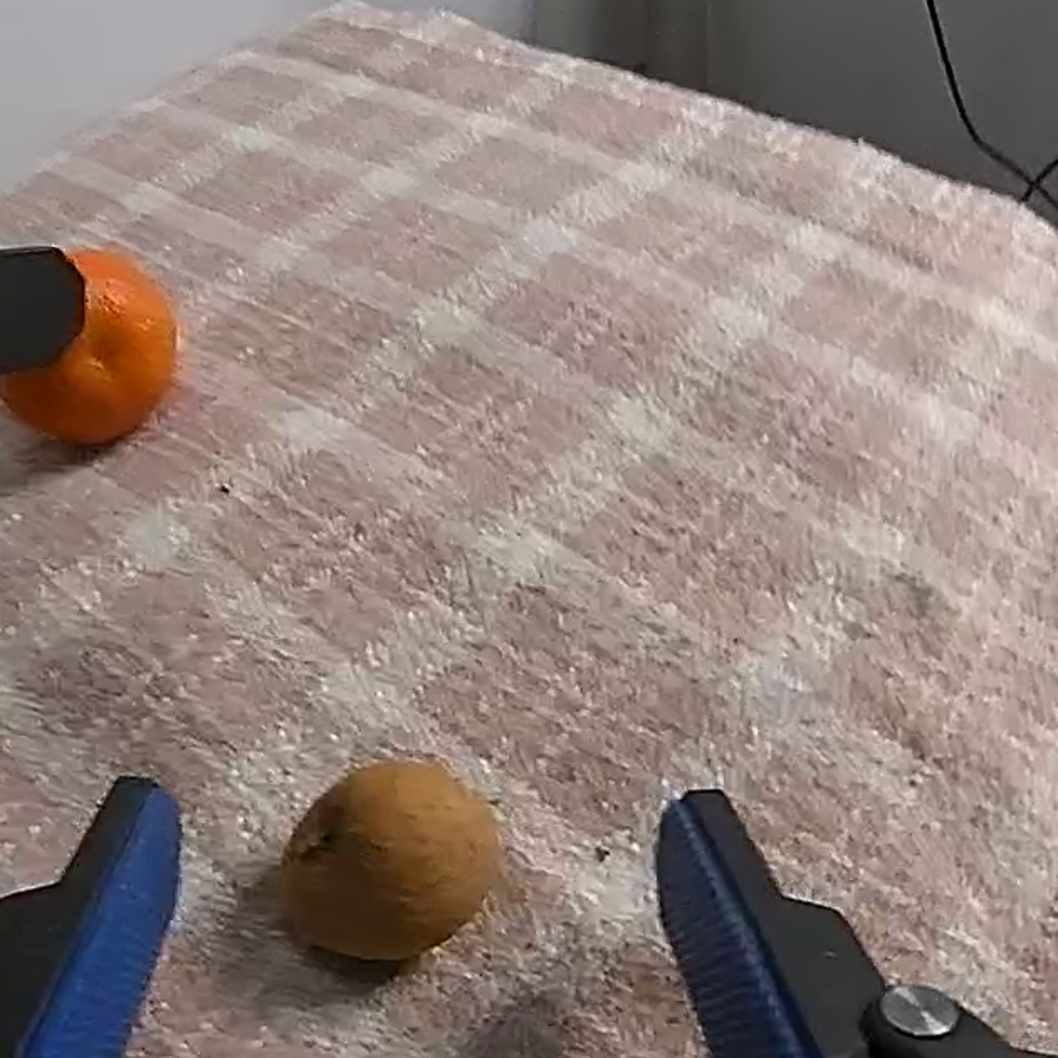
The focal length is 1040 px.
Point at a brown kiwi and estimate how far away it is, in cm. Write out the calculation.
Location: (392, 858)
Opposite edges: (309, 806), (464, 927)
Span in pixels = √((464 − 309)² + (927 − 806)²) = 197 px
Real span ≈ 2.5 cm
Distance from the camera = focal length × real span ÷ span in pixels = 1040 × 2.5 ÷ 197 = 13.2 cm
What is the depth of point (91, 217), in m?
0.257
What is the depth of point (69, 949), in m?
0.083
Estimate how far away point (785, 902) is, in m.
0.090
